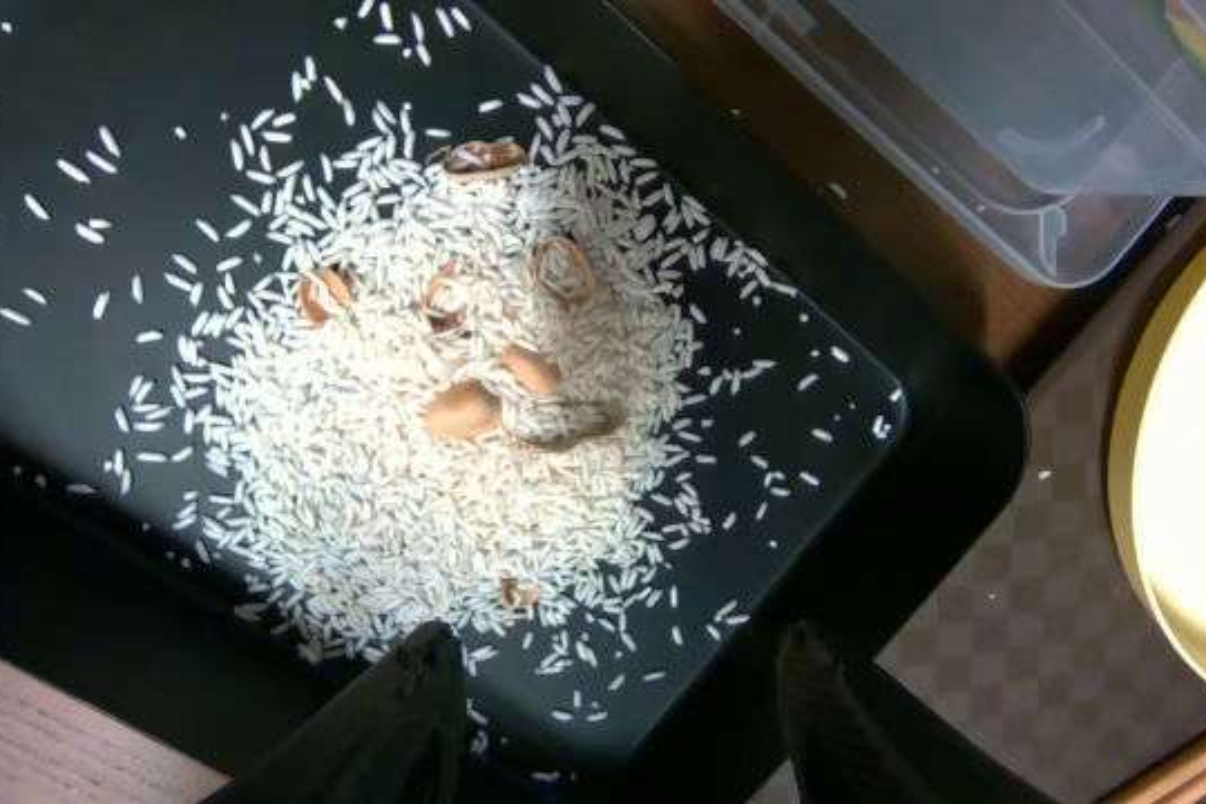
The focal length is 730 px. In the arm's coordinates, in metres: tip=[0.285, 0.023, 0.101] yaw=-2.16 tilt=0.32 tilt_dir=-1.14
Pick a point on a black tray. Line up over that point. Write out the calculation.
Black tray: pixel (36, 570)
Going straight down, the gripper lands at: (547, 458)
Offset right in the picture ≈ -0.121 m
Offset up in the picture ≈ -0.022 m
Picture right, in the arm's axes = (cos(yaw), sin(yaw)) = (cos(-2.16), sin(-2.16)) = (-0.556, -0.831)
Picture up, in the arm's axes = (-sin(yaw), cos(yaw)) = (0.831, -0.556)
Move = offset right · picture right + offset up · picture up = -0.121 · (-0.556, -0.831) + (-0.022) · (0.831, -0.556) = (0.049, 0.113) m
Goal = tip + move = (0.285, 0.023) + (0.049, 0.113) = (0.334, 0.136) m
Distance to move = √(0.049² + 0.113²) = 0.123 m
Lined up already (within 0.02 m)? 0.123 ≥ 0.02, so no
